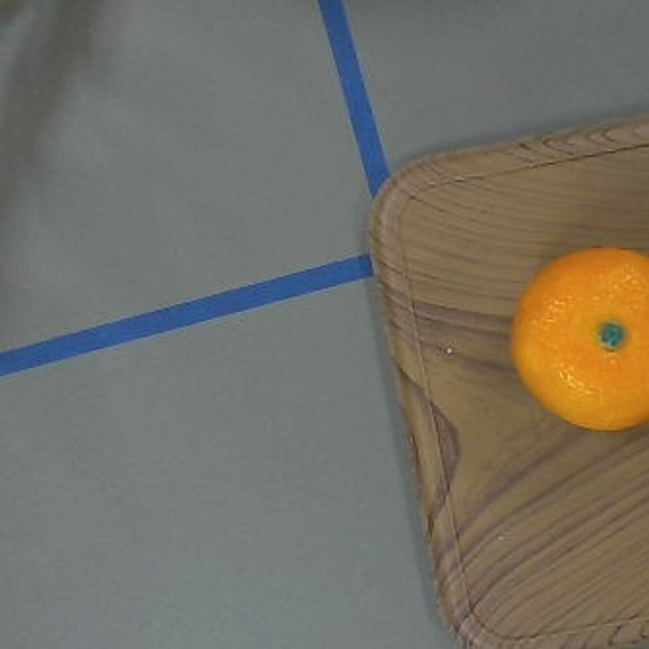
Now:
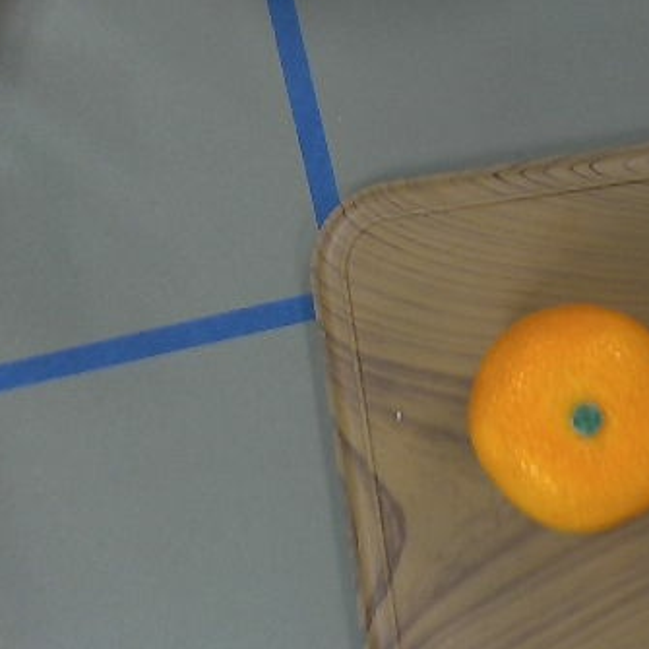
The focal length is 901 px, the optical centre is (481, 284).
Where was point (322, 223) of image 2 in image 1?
[376, 193]
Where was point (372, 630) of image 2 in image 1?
[434, 532]
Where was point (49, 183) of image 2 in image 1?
[140, 168]
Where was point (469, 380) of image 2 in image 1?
[509, 317]
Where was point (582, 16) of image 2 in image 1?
[589, 7]
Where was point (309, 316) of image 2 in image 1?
[367, 273]
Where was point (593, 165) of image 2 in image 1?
[606, 133]
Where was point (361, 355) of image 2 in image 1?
[415, 302]
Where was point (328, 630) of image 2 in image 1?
[396, 539]
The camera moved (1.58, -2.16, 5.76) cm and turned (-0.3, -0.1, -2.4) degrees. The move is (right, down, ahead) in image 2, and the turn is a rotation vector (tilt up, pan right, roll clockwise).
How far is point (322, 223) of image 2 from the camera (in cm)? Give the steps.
Match in image 1: (376, 193)
Lens distortion: small
Without the rotation = (376, 193) rotated by (0.3, 0.1, 2.4) degrees = (382, 184)
Disparity in x = 382 - 322 = 60 px
Pixels from centre = 382 - 481 = -99 px
Depth = (focal length × move right - pixels from centre × move ahead) / disparity = (901 × 1.58 - (-99) × 5.76) / 60 = (1423.58 - (-570.24)) / 60 = 1993.82 / 60 = 33.2 cm
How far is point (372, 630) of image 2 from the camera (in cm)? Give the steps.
Match in image 1: (434, 532)
Lens distortion: small
Without the rotation = (434, 532) rotated by (0.3, 0.1, 2.4) degrees = (425, 525)
Disparity in y = 525 - 630 = -105 px
Pixels from centre = 525 - 284 = 241 px
Depth = (focal length × move down - pixels from centre × move ahead) / disparity = (901 × (-2.16) - 241 × 5.76) / (-105) = (-1946.16 - 1388.16) / (-105) = -3334.32 / (-105) = 31.8 cm
